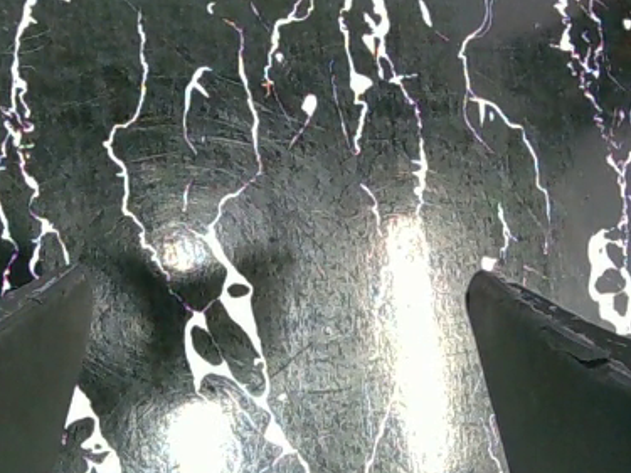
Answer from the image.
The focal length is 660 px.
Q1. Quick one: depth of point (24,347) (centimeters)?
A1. 11.0 centimeters

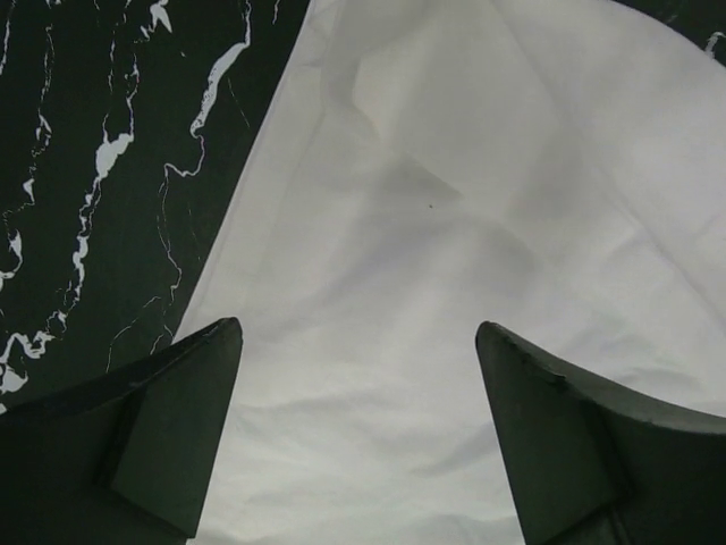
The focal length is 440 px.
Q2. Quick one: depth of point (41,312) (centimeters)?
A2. 24.8 centimeters

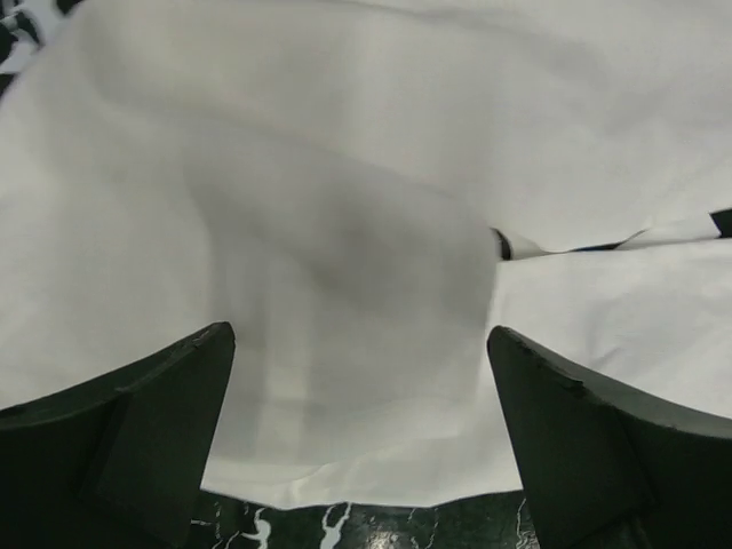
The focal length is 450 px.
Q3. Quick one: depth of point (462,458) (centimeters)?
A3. 21.2 centimeters

